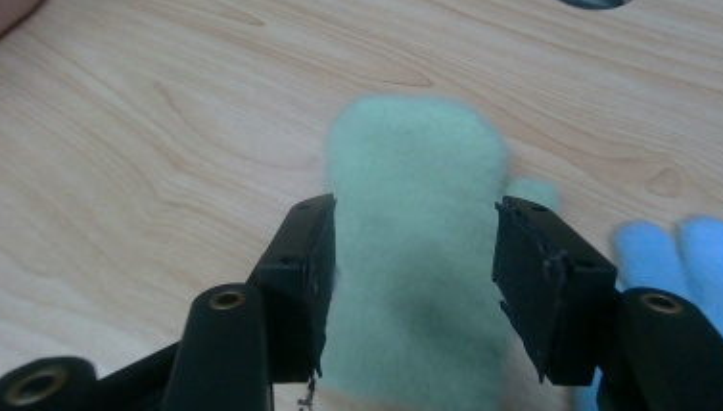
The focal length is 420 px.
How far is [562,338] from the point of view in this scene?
0.07 metres

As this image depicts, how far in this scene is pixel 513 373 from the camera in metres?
0.13

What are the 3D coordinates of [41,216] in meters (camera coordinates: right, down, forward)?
(-0.136, 0.005, 0.180)

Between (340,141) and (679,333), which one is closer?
(679,333)

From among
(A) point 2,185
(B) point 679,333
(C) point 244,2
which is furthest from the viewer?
(C) point 244,2

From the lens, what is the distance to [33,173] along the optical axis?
0.625 feet

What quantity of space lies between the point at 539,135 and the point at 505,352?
0.337 ft

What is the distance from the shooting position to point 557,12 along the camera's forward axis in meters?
0.20

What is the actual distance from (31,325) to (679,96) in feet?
0.92

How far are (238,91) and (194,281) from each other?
0.09 m

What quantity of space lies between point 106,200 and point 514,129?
0.582 ft

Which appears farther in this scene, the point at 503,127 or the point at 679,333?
the point at 503,127

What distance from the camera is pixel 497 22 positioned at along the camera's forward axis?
0.674 feet

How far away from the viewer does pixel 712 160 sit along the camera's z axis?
0.16m

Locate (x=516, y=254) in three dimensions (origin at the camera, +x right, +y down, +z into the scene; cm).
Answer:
(3.2, 1.0, 8.4)

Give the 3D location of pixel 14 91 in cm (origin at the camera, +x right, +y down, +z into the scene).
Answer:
(-17.5, -5.7, 21.5)

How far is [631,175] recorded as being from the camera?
6.36 inches

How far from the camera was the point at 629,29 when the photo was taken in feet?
0.64

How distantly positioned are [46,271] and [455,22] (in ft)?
0.70

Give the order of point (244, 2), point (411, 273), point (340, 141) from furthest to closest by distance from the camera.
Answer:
1. point (244, 2)
2. point (340, 141)
3. point (411, 273)

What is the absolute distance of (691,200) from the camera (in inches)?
6.08

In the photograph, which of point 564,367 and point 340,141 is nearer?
point 564,367

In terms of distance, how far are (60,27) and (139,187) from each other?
0.409 ft
